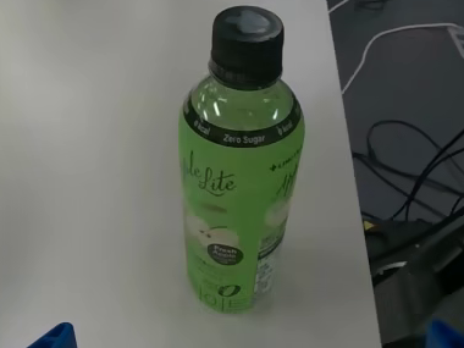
Someone mistakenly called the smaller of these two the bigger one. Which did they call bigger, the bottle at x=241, y=143 or the black cap at x=244, y=48?
the black cap
Is the statement that the black cap at x=244, y=48 outsizes the bottle at x=241, y=143 in real life untrue?
yes
A caption banner slides in from one edge of the photo. From which edge, top or bottom, must it come to cover the bottle at x=241, y=143 before the black cap at x=244, y=48?
bottom
